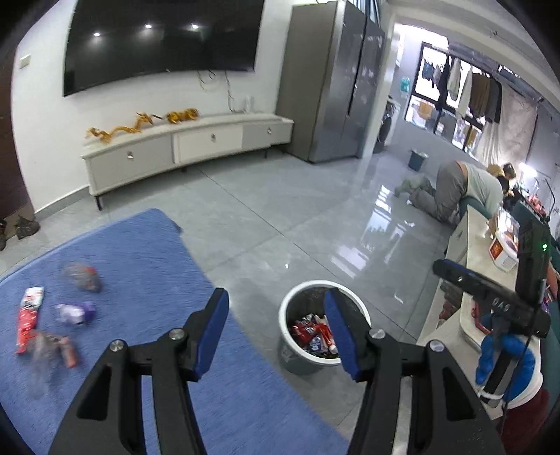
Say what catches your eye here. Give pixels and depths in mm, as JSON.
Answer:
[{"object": "blue cloth", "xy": [147, 266], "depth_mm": 310}, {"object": "grey floor", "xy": [280, 217], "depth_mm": 1259}]

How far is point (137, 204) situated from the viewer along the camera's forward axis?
3.851ft

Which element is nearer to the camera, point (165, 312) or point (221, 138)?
point (165, 312)

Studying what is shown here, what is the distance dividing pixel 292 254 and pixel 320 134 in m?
1.305

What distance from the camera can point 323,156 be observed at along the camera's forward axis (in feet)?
6.648

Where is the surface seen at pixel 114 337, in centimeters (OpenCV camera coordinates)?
(-22.5, 14.1, 20.7)

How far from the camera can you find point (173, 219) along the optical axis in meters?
1.116

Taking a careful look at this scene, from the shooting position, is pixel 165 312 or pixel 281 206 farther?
pixel 281 206

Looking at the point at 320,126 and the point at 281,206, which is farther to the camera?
the point at 320,126

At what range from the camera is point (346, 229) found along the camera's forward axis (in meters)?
1.263

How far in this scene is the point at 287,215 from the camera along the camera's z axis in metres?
1.289

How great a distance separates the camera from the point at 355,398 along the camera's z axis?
54.2 cm

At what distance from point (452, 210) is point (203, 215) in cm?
203.7

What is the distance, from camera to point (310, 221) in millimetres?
1280

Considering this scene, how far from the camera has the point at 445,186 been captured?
1.453 m

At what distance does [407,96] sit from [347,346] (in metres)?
4.151

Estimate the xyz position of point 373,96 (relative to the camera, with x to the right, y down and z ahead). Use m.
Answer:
(1.150, -1.661, 1.971)

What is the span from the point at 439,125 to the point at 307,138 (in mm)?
2798
